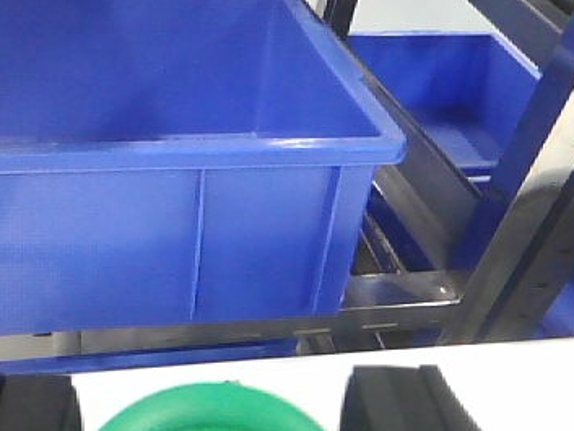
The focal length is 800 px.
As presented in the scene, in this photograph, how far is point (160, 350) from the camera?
666 mm

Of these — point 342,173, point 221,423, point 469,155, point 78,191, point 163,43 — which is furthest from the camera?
point 469,155

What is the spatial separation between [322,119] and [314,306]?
6.35 inches

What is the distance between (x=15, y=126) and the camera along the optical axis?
83.2cm

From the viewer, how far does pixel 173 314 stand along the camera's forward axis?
623 millimetres

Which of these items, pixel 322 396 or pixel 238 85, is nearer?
pixel 322 396

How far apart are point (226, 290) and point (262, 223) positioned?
0.225 feet

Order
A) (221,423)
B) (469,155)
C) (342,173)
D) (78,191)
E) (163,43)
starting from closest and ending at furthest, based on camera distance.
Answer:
(221,423)
(78,191)
(342,173)
(163,43)
(469,155)

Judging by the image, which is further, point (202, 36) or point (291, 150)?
point (202, 36)

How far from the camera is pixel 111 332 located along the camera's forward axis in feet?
2.03

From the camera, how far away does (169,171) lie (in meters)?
0.54

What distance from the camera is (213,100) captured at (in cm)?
87.5

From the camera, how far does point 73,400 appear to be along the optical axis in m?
0.11

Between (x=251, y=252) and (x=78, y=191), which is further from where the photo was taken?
(x=251, y=252)

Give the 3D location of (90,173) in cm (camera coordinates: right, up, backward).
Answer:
(-13.1, 2.8, -52.7)

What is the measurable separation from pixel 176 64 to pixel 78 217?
340 millimetres

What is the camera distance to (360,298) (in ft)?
2.34

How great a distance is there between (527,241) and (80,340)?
37.8 cm

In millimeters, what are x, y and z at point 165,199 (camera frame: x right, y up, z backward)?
(-85, 11, -555)

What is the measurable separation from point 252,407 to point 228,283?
526mm

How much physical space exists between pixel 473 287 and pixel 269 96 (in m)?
0.29

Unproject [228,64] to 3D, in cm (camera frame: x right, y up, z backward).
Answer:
(-6.3, 16.2, -85.9)

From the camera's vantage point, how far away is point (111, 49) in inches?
32.16
